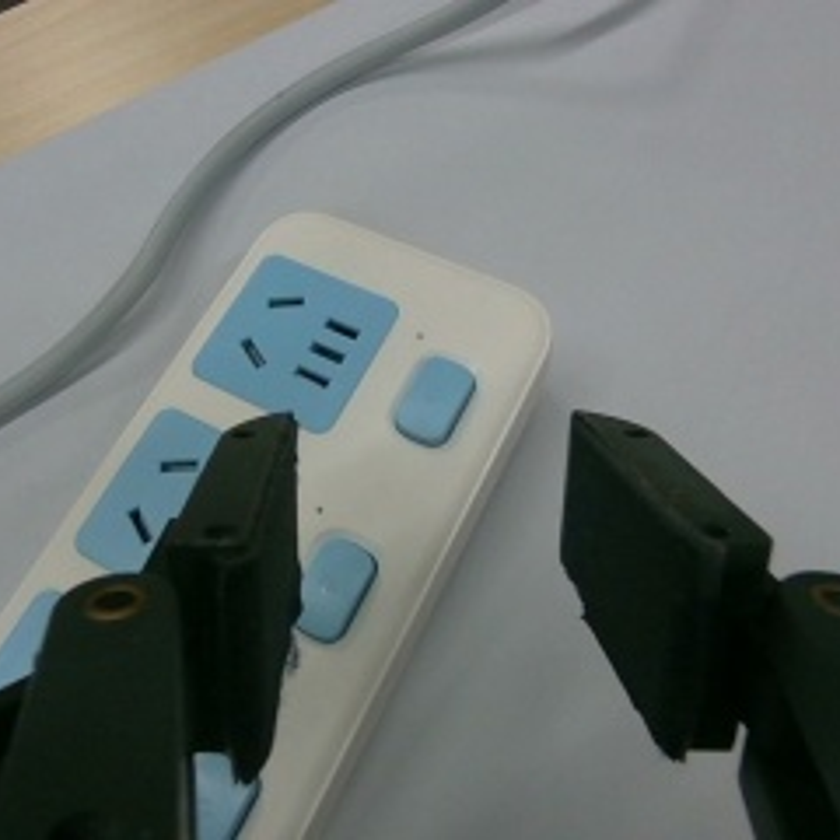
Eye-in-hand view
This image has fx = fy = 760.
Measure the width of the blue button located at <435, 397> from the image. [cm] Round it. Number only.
1
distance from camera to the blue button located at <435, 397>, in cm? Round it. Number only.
15
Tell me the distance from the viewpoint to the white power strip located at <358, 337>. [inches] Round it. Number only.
6
